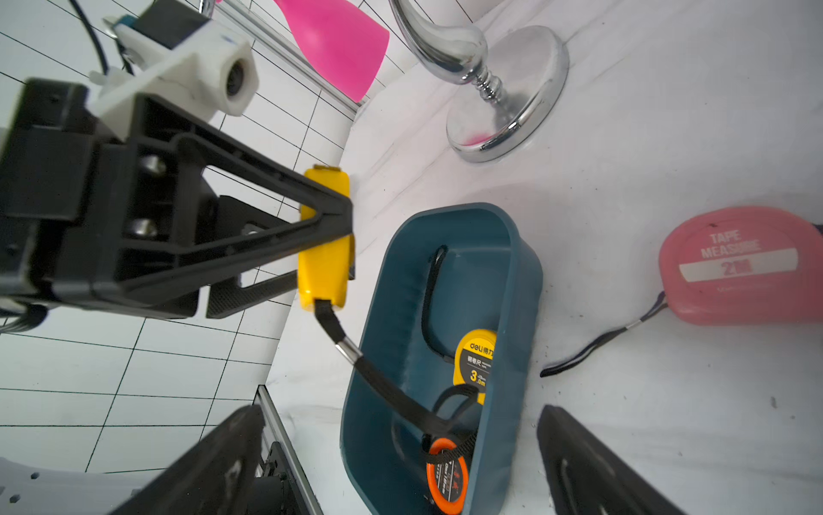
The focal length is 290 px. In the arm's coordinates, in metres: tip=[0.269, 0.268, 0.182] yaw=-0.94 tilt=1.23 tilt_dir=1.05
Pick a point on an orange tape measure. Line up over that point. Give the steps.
Orange tape measure: at (445, 477)
Where the gripper would land: (593, 442)
Offset right in the picture ~ -0.099 m
Offset up in the picture ~ -0.020 m
Picture right, in the arm's axes = (cos(yaw), sin(yaw)) = (cos(-0.94), sin(-0.94)) = (0.590, -0.808)
Picture up, in the arm's axes = (-sin(yaw), cos(yaw)) = (0.808, 0.590)
Move = offset right * picture right + offset up * picture up = -0.099 * (0.590, -0.808) + (-0.020) * (0.808, 0.590) = (-0.075, 0.068) m
Target = tip + move = (0.269, 0.268) + (-0.075, 0.068) = (0.194, 0.336) m
Distance to move = sqrt((-0.075)**2 + 0.068**2) = 0.101 m
Lined up to begin with (within 0.02 m)? 0.101 >= 0.02, so no
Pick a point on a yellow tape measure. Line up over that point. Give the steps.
Yellow tape measure: at (325, 263)
Where the gripper would land: (593, 442)
Offset right in the picture ~ -0.026 m
Offset up in the picture ~ 0.059 m
Picture right, in the arm's axes = (cos(yaw), sin(yaw)) = (cos(-0.94), sin(-0.94)) = (0.590, -0.808)
Picture up, in the arm's axes = (-sin(yaw), cos(yaw)) = (0.808, 0.590)
Move = offset right * picture right + offset up * picture up = -0.026 * (0.590, -0.808) + 0.059 * (0.808, 0.590) = (0.032, 0.056) m
Target = tip + move = (0.269, 0.268) + (0.032, 0.056) = (0.301, 0.324) m
Distance to move = sqrt(0.032**2 + 0.056**2) = 0.064 m
Lined up to begin with (within 0.02 m)? 0.064 >= 0.02, so no
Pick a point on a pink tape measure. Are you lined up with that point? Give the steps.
Pink tape measure: at (738, 267)
Where the gripper would land: (593, 442)
Offset right in the picture ~ 0.099 m
Offset up in the picture ~ 0.070 m
Picture right, in the arm's axes = (cos(yaw), sin(yaw)) = (cos(-0.94), sin(-0.94)) = (0.590, -0.808)
Picture up, in the arm's axes = (-sin(yaw), cos(yaw)) = (0.808, 0.590)
Move = offset right * picture right + offset up * picture up = 0.099 * (0.590, -0.808) + 0.070 * (0.808, 0.590) = (0.115, -0.039) m
Target = tip + move = (0.269, 0.268) + (0.115, -0.039) = (0.384, 0.229) m
Distance to move = sqrt(0.115**2 + (-0.039)**2) = 0.121 m
Lined up (within 0.02 m)? 0.121 >= 0.02, so no
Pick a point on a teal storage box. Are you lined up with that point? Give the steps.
Teal storage box: at (391, 312)
Where the gripper would land: (593, 442)
Offset right in the picture ~ -0.153 m
Offset up in the picture ~ 0.117 m
Picture right, in the arm's axes = (cos(yaw), sin(yaw)) = (cos(-0.94), sin(-0.94)) = (0.590, -0.808)
Picture up, in the arm's axes = (-sin(yaw), cos(yaw)) = (0.808, 0.590)
Move = offset right * picture right + offset up * picture up = -0.153 * (0.590, -0.808) + 0.117 * (0.808, 0.590) = (0.004, 0.193) m
Target = tip + move = (0.269, 0.268) + (0.004, 0.193) = (0.273, 0.461) m
Distance to move = sqrt(0.004**2 + 0.193**2) = 0.193 m
Lined up (within 0.02 m)? 0.193 >= 0.02, so no
